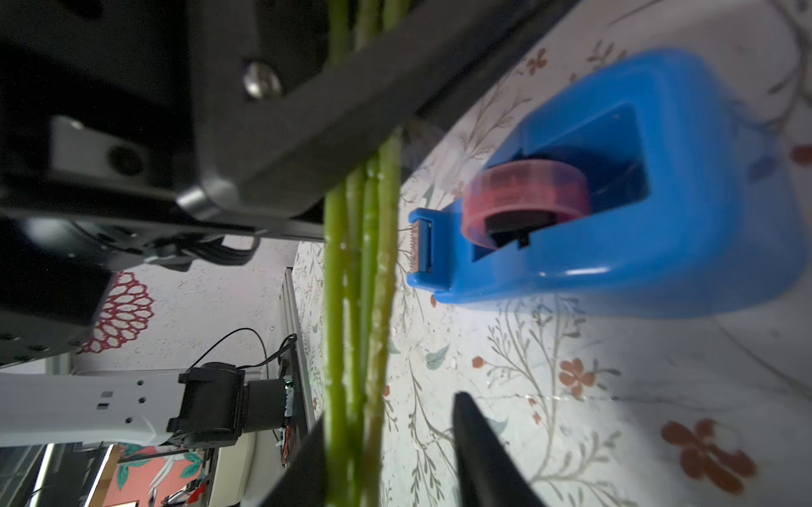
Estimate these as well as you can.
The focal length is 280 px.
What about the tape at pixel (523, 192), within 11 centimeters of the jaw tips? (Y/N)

Y

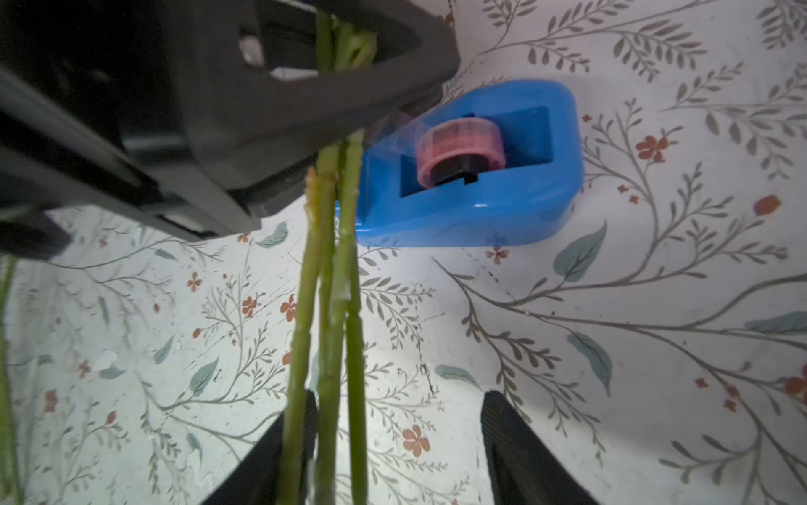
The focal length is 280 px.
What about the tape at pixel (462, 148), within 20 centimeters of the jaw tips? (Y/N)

Y

